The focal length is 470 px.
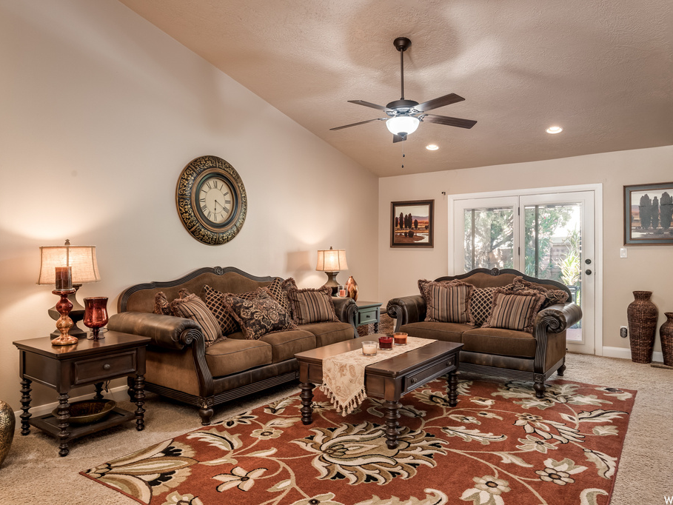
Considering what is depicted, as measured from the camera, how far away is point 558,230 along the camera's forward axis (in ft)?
19.2

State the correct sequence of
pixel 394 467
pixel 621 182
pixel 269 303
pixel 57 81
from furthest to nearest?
pixel 621 182 → pixel 269 303 → pixel 57 81 → pixel 394 467

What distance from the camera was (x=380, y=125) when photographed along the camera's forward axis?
5403mm

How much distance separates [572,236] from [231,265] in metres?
4.12

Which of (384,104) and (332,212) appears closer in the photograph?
(384,104)

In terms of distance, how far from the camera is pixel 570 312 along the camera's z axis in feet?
13.9

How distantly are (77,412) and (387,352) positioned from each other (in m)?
2.20

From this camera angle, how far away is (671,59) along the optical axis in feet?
11.7

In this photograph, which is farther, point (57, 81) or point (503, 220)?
point (503, 220)

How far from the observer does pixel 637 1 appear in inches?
119

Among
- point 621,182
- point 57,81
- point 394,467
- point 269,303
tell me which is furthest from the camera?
point 621,182

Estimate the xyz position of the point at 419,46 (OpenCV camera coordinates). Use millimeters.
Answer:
(668, -1663, 3771)

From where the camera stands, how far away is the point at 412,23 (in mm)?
3488

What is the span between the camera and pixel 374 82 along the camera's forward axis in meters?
4.44

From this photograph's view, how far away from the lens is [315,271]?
5985mm

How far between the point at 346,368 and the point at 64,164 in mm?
2600

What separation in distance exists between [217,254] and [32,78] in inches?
82.8

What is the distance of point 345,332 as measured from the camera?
15.6 feet

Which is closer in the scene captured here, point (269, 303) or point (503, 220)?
point (269, 303)

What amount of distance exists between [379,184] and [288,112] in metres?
2.32

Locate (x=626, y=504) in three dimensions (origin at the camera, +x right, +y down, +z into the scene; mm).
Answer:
(1367, 1188, 2218)

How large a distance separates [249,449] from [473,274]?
3535 millimetres

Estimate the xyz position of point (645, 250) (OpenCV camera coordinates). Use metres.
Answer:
(3.49, -0.02, 5.32)
